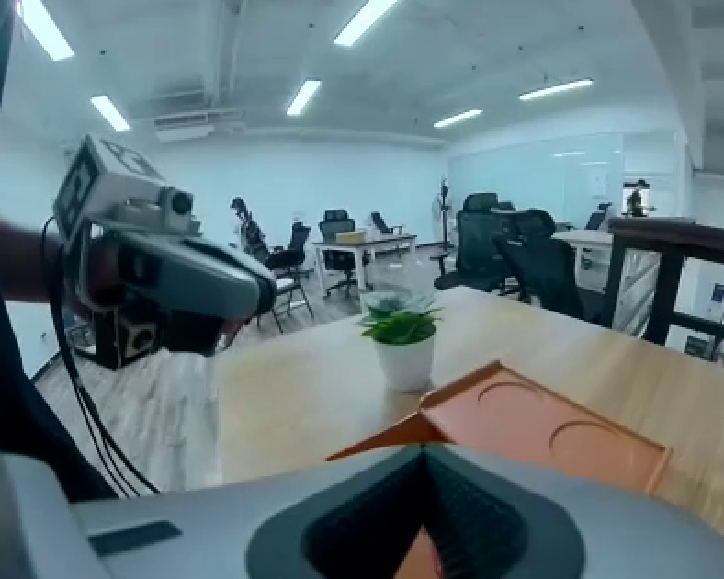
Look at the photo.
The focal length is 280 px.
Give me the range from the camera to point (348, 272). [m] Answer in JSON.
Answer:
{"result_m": 3.821}
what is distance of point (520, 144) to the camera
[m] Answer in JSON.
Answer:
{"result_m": 4.620}
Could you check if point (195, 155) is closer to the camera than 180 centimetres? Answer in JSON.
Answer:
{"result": false}
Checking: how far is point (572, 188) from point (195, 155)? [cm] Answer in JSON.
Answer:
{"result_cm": 671.2}
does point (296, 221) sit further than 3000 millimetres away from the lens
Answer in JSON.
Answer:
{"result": true}
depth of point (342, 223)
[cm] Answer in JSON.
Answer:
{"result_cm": 385.5}
